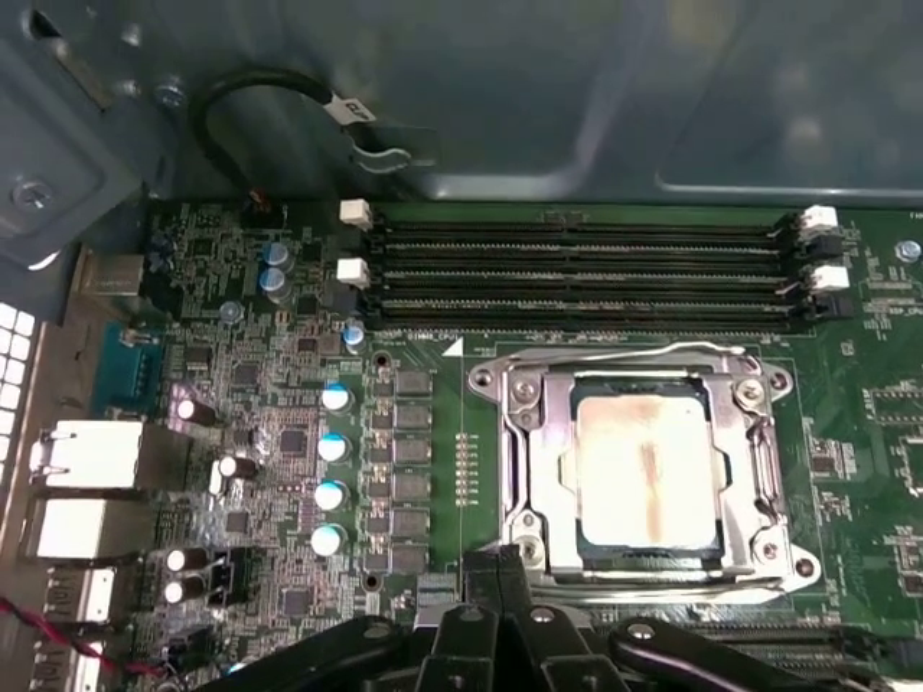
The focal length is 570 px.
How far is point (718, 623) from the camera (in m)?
0.16
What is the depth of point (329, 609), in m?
0.16
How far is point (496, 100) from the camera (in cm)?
15.5
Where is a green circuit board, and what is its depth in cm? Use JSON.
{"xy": [851, 421], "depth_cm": 17.8}
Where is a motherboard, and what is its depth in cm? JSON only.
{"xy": [377, 378], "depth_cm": 18.0}
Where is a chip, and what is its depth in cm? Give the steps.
Location: (411, 382)
Opposite edges: (395, 383), (431, 383)
Size in the image = 431 - 395 = 36 px
True size ~ 1.1 cm
Distance = focal length * true size / size in the image = 570 * 1.1 / 36 = 17.4 cm
